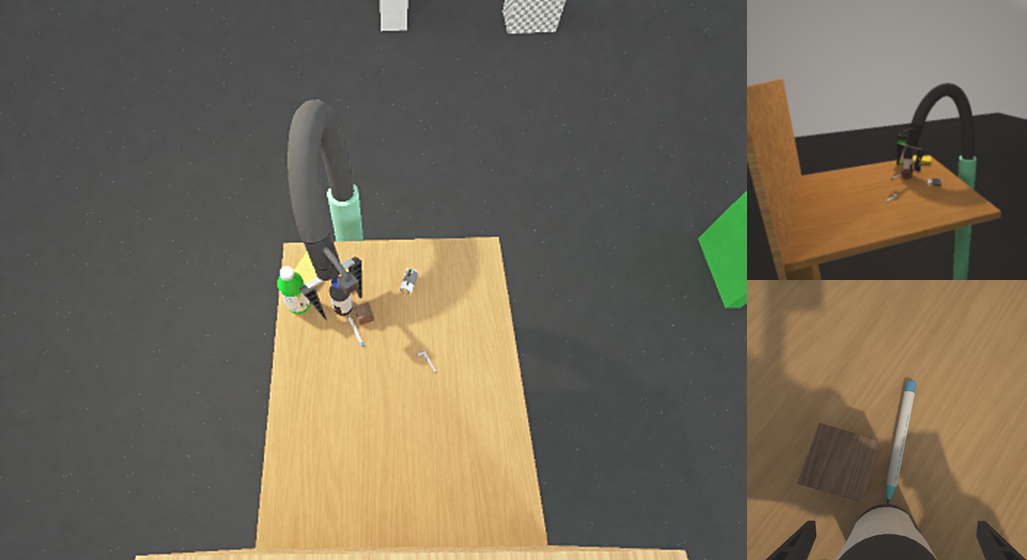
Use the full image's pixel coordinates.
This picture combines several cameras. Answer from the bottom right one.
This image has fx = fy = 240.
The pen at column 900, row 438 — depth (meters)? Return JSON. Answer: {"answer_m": 0.180}
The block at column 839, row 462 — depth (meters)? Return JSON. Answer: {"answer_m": 0.147}
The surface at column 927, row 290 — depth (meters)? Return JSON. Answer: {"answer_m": 0.214}
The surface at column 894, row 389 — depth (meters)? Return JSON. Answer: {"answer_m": 0.196}
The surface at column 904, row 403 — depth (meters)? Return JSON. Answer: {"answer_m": 0.186}
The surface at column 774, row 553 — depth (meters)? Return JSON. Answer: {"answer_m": 0.122}
